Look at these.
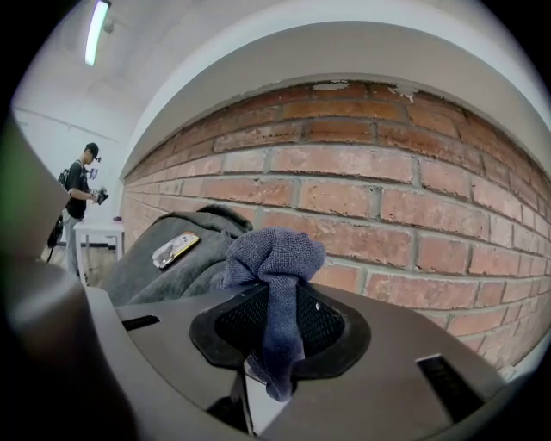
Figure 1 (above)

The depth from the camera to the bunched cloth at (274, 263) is 9.1 cm.
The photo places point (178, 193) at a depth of 34.7 cm.
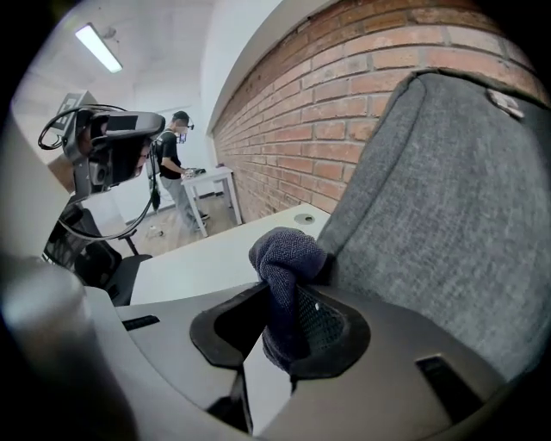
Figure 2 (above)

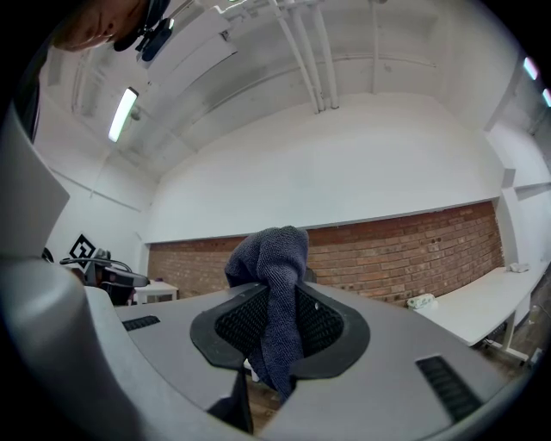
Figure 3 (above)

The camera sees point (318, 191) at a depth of 92.1 cm.
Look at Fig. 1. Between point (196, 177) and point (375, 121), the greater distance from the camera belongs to point (196, 177).
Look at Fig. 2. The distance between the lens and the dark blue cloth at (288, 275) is 9.7 cm.
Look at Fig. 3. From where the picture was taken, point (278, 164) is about 114.0 cm away.
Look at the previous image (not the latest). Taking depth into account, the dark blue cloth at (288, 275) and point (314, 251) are 2.9 cm apart.
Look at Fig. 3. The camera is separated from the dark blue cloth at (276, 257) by 10.0 cm.
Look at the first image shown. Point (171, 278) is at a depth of 9.3 cm.
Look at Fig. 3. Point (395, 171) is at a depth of 73.7 cm.
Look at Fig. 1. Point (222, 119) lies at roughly 29.9 cm from the camera.
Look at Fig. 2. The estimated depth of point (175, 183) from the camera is 130.4 cm.
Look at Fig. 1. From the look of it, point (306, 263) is 9.2 cm from the camera.
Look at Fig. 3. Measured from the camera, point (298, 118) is 126.4 cm away.
